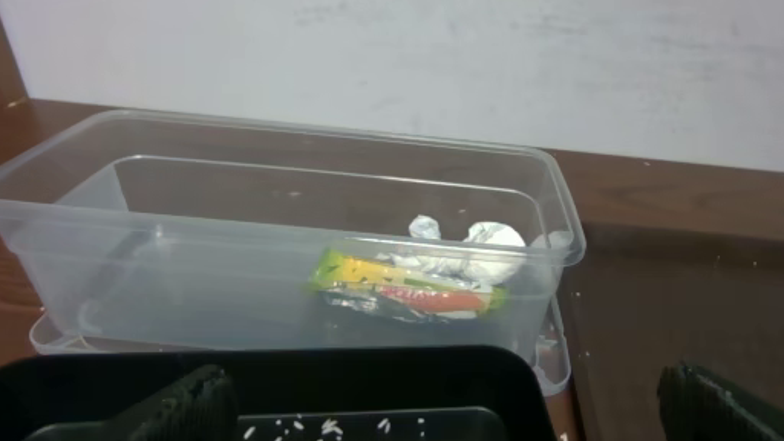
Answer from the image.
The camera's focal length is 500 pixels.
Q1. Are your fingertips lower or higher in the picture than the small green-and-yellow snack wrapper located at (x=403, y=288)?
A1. In the picture, the fingertips appear lower than the small green-and-yellow snack wrapper located at (x=403, y=288).

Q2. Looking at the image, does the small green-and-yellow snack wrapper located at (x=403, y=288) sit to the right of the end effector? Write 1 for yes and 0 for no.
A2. 0

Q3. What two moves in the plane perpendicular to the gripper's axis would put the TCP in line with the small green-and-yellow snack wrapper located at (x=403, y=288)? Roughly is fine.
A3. Go 2 centimeters to the left and 8 centimeters down.

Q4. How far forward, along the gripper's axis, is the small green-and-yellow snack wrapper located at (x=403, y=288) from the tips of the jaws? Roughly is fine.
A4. About 15 centimeters along the axis.

